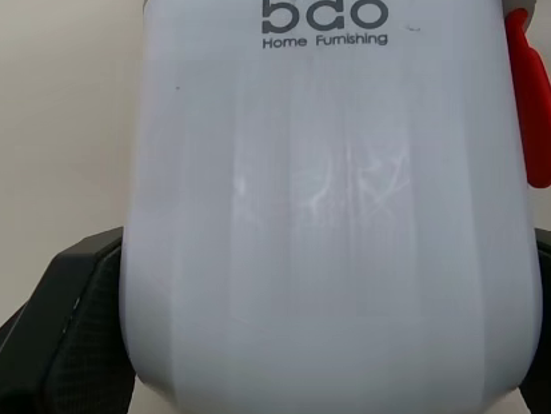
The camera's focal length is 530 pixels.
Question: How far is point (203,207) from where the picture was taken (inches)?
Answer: 3

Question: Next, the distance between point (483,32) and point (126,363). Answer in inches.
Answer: 3

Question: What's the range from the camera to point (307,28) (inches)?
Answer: 3

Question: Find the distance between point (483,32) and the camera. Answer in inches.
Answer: 3

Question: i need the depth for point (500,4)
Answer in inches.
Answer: 3

